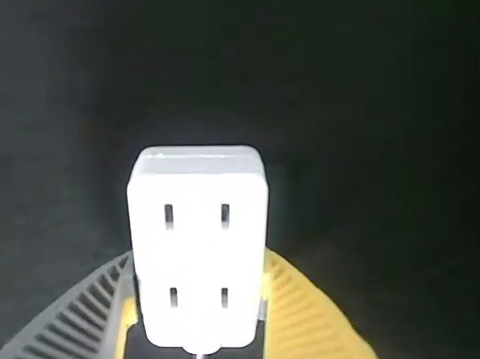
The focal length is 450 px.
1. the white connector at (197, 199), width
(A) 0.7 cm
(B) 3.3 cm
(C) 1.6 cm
B
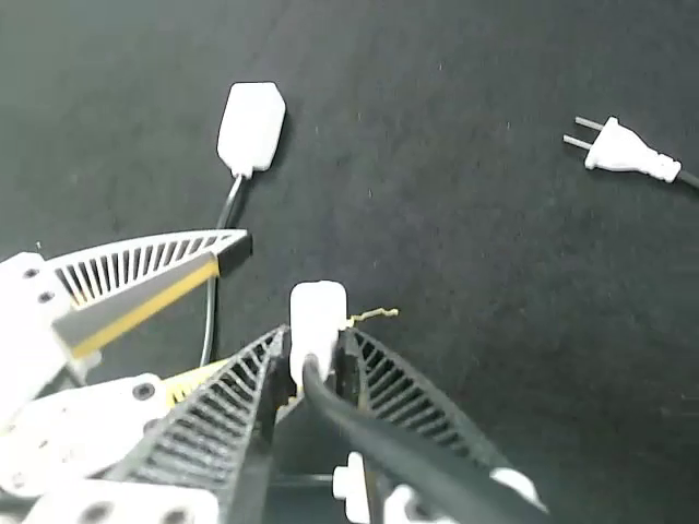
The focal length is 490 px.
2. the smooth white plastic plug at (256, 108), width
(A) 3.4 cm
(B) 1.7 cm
A
